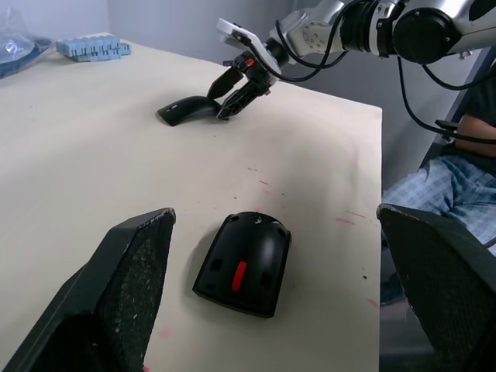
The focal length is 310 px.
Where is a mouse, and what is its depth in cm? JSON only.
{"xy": [242, 271], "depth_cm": 20.7}
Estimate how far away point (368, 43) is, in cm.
38.0
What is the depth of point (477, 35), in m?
0.30
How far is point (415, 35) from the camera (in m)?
0.33
